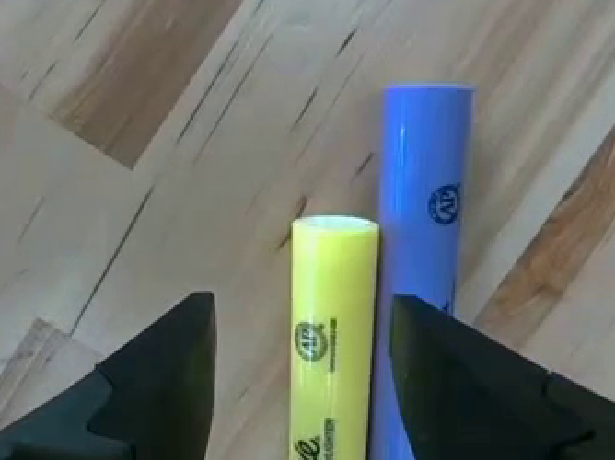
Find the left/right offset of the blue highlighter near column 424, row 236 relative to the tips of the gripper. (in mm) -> Right: 24 millimetres.
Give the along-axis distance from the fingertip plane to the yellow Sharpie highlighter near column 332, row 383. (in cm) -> Approx. 1.0 centimetres.
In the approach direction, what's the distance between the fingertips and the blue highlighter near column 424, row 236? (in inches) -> Approx. 0.7 inches.
